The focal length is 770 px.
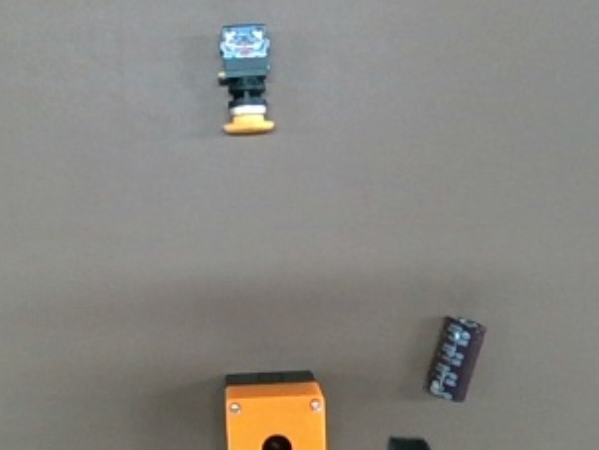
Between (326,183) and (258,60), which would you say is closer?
(258,60)

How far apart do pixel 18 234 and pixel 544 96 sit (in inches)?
17.03

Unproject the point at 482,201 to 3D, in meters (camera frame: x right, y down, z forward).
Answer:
(0.145, -0.020, 0.631)

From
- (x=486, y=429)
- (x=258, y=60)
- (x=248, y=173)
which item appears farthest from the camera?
(x=486, y=429)

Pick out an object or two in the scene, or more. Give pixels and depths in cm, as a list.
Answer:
- dark cylinder (457, 359): 61.8 cm
- yellow-capped button (250, 78): 57.5 cm
- orange box (274, 437): 57.4 cm

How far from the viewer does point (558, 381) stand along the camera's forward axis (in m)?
0.655

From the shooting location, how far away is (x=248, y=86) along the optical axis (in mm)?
576

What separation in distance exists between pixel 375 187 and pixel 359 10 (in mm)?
140

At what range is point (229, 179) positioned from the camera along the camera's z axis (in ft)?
1.991

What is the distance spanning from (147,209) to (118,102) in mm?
88

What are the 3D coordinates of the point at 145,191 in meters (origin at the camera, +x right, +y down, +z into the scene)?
(-0.122, -0.027, 0.601)

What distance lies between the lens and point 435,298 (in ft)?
2.086

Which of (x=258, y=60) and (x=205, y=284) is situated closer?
(x=258, y=60)

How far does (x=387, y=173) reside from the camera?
0.620m

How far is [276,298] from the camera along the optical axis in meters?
0.622

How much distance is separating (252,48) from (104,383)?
292mm

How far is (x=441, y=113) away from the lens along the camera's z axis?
61.9cm

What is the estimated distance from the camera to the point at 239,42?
56.9 centimetres
